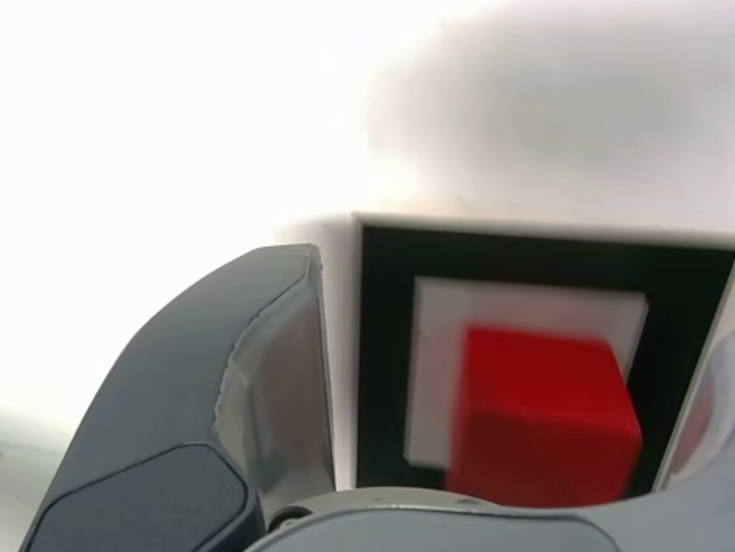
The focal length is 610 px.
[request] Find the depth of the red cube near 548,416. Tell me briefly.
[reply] 145 mm or so.
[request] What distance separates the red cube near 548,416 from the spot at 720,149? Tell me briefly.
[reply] Roughly 75 mm.
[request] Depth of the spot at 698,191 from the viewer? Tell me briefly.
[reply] Looks like 156 mm.
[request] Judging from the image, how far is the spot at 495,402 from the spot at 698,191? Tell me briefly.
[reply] Roughly 72 mm in a straight line.
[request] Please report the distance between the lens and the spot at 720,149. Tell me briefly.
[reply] Estimated at 151 mm.
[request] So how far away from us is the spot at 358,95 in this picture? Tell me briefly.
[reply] The depth is 155 mm.
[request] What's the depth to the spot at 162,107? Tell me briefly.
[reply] The spot at 162,107 sits about 162 mm away.
